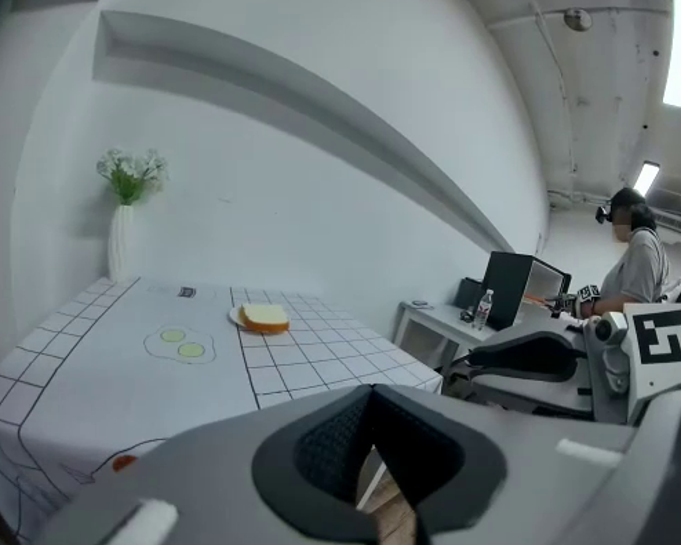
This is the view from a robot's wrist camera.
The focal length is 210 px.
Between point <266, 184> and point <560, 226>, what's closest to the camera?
Point <266, 184>

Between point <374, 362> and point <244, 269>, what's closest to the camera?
Point <374, 362>

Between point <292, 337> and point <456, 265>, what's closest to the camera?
Point <292, 337>

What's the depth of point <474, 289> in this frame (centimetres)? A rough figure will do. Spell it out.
One hundred forty-seven centimetres

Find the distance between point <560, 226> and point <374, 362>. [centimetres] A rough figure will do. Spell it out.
Five hundred twenty-nine centimetres

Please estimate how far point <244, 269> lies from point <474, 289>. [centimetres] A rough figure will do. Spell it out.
One hundred sixty-two centimetres

